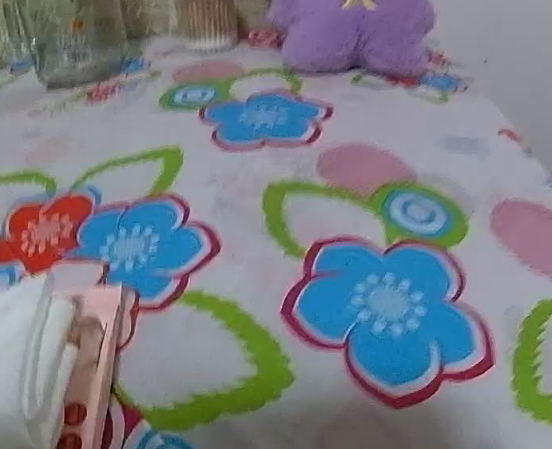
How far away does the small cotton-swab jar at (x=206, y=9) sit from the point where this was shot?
It's 41.7 centimetres away.
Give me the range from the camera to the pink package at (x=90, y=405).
Estimated at 13.6 centimetres.
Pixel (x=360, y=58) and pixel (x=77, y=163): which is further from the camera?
Pixel (x=360, y=58), I'd say.
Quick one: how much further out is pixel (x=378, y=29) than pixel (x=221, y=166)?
The gap is 9.6 centimetres.
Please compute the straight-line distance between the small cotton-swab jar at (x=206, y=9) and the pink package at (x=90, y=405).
Best guess: 37.9 centimetres.
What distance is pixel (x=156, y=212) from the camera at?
Looks like 23.2 centimetres.
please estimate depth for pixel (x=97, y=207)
Around 23.8 centimetres.
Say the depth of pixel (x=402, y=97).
Pixel (x=402, y=97) sits about 34.7 centimetres away.
